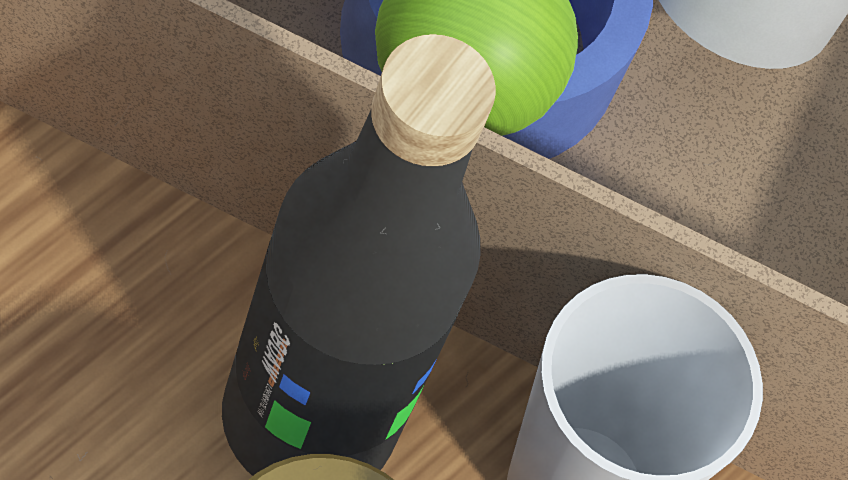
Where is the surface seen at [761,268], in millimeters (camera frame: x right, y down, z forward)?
(103, 9, 823)

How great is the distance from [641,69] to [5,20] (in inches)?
9.36

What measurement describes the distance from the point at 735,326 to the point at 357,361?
0.125 metres

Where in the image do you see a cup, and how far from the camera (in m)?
(639, 387), 0.887 m

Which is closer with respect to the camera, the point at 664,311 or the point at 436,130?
the point at 436,130

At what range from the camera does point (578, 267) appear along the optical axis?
2.823 ft

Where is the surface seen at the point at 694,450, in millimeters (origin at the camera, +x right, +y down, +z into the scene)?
(87, 68, 868)

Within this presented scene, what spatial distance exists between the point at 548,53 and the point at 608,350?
0.321ft

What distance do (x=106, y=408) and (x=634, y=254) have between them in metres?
0.186

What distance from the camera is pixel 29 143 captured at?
930 millimetres

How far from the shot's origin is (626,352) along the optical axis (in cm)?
87.3

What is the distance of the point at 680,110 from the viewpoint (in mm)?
980

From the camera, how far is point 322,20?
969 mm

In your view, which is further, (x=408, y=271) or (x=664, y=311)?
(x=664, y=311)

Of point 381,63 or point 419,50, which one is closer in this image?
point 419,50

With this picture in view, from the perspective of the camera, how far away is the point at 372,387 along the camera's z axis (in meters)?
0.808

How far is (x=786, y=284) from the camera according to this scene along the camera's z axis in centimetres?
82.2

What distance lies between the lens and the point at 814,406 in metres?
0.870
